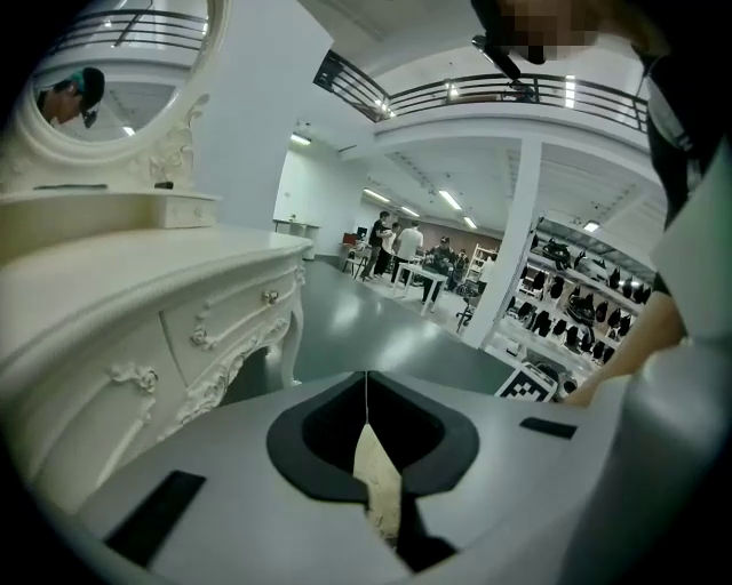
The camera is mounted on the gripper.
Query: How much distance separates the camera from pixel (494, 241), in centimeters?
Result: 506.6 centimeters
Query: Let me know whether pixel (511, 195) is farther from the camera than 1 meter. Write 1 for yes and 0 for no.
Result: 1
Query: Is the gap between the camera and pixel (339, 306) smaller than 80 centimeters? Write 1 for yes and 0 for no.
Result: 0
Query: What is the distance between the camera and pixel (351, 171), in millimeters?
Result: 3830 millimeters
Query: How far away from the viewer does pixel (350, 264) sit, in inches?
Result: 173.6 inches
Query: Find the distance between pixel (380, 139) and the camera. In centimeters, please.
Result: 244.7 centimeters
